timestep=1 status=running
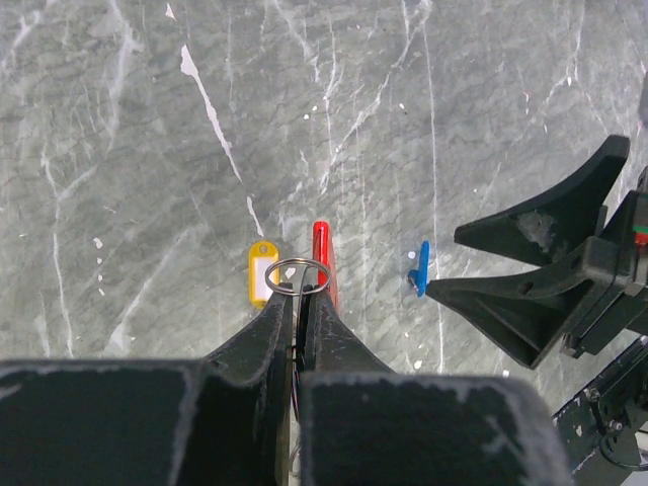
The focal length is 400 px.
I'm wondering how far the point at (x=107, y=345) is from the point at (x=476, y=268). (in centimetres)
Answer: I'd say 31.1 centimetres.
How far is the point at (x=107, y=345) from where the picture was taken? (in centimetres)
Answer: That's 24.7 centimetres.
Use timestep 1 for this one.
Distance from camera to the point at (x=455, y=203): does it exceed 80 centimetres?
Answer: Nope.
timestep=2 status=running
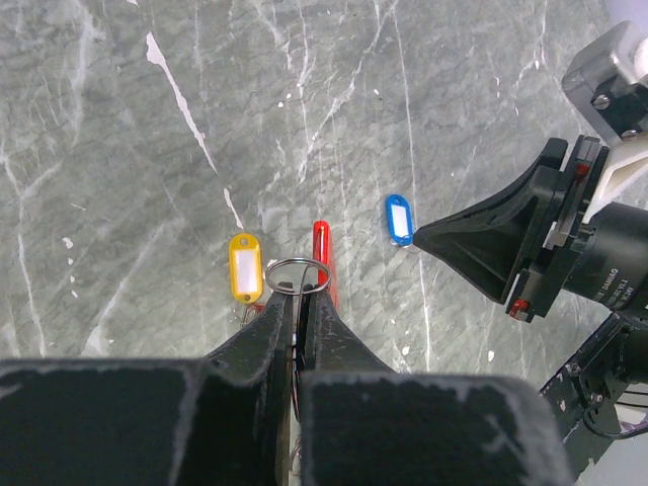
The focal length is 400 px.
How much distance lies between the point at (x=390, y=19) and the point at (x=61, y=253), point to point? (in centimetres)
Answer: My estimate is 32.6 centimetres.
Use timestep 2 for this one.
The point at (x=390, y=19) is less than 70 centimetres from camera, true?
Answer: Yep.
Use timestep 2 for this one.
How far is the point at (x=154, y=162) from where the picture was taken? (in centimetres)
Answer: Maybe 25.8 centimetres.
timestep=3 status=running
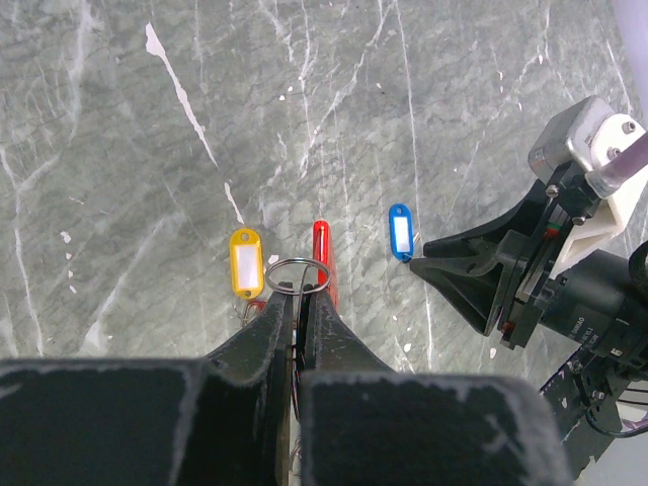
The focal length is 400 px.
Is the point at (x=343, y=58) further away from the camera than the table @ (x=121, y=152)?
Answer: Yep.
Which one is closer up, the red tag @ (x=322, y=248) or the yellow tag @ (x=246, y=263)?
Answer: It's the red tag.
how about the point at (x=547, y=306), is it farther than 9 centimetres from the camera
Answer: Yep.
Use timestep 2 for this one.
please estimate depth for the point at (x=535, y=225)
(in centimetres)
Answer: Maybe 21.3 centimetres.
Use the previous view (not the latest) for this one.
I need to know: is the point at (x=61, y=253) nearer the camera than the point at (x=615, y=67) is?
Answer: Nope.
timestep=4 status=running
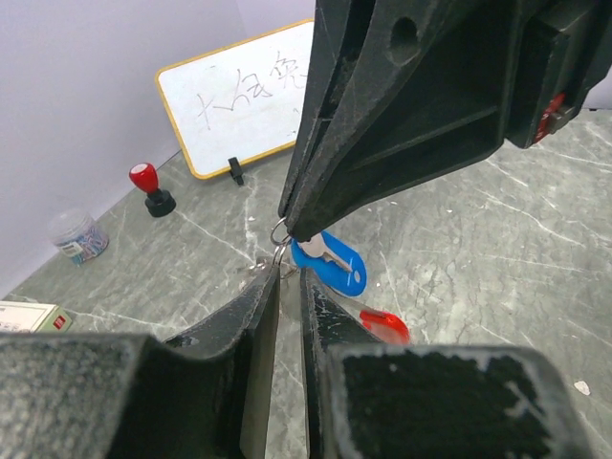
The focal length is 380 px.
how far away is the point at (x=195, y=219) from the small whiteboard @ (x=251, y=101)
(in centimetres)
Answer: approx 21.2 centimetres
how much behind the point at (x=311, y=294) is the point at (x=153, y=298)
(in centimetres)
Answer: 32.6 centimetres, approximately.
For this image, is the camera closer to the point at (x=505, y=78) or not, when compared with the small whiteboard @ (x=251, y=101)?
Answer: Yep.
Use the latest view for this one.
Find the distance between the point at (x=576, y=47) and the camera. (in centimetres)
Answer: That's 9.2 centimetres.
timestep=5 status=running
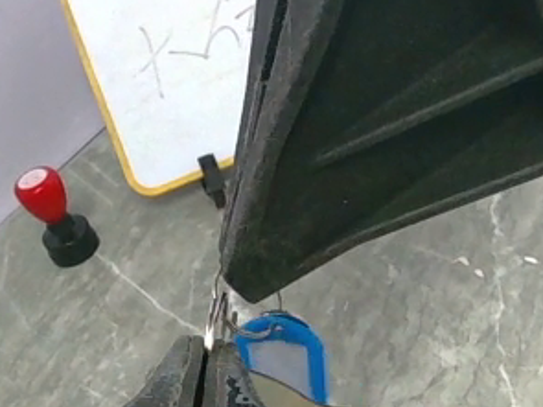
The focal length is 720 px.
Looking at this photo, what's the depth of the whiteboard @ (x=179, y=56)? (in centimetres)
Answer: I'd estimate 60.0 centimetres.
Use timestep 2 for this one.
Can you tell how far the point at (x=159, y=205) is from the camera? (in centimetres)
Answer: It's roughly 25.8 centimetres from the lens.
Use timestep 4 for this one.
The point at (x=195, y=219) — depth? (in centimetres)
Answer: Approximately 53.4 centimetres.
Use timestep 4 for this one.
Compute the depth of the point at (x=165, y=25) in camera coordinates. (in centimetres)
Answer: Close to 64.0 centimetres.
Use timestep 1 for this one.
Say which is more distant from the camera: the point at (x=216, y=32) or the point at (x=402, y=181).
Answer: The point at (x=402, y=181) is further.
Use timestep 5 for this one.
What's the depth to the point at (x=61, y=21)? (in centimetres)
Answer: 67.9 centimetres.
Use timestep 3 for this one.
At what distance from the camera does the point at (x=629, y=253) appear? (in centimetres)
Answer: Close to 51.5 centimetres.
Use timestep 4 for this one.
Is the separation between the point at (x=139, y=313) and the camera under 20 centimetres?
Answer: Nope.
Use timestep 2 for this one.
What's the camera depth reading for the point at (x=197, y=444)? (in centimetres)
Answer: 3.9 centimetres, roughly.
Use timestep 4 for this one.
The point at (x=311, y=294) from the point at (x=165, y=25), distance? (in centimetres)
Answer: ~69.2 centimetres
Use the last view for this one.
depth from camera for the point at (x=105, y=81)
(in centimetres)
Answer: Depth: 59.5 centimetres.
